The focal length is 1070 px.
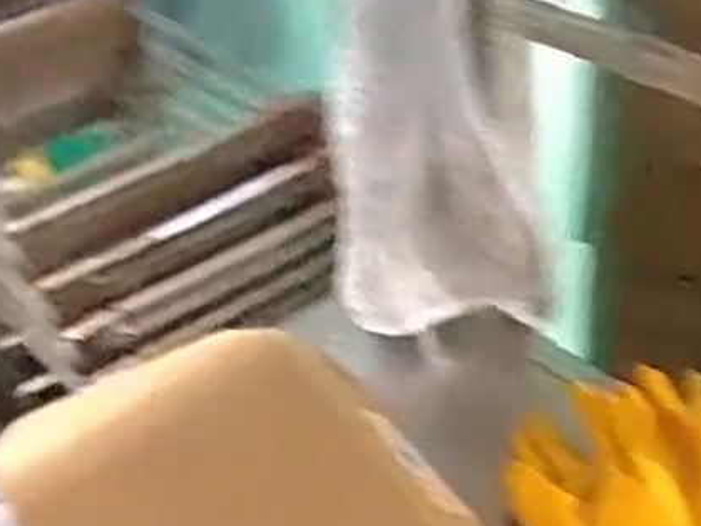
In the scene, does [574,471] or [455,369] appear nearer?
[574,471]

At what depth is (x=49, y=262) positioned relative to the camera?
3.662 ft

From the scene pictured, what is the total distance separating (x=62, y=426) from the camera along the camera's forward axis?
0.920m

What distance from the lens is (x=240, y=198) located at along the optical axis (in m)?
1.203

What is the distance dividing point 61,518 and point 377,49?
1.588 ft

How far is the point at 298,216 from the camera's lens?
4.010 ft

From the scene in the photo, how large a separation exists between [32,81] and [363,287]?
32.58 inches

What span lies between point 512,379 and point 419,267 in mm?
219

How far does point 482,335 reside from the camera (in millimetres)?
1121

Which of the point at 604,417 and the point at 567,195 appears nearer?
the point at 604,417

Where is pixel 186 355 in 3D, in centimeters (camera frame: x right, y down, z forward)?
(-13.4, 7.6, 88.5)

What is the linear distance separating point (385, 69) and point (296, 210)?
11.27 inches

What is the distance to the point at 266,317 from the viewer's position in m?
1.216

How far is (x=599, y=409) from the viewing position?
881mm

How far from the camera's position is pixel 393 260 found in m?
0.998

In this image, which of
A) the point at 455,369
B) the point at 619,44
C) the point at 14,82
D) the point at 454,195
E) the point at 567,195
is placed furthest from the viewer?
the point at 567,195

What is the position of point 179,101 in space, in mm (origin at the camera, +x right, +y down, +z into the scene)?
(-265, -250, 1713)

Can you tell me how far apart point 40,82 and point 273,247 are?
607 mm

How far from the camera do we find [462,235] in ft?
3.178

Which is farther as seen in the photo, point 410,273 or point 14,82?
point 14,82

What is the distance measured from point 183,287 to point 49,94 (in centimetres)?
60.1

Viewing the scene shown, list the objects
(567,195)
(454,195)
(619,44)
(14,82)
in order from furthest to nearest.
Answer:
(567,195)
(14,82)
(454,195)
(619,44)

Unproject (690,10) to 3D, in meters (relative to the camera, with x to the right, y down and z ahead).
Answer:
(0.490, -0.362, 1.552)
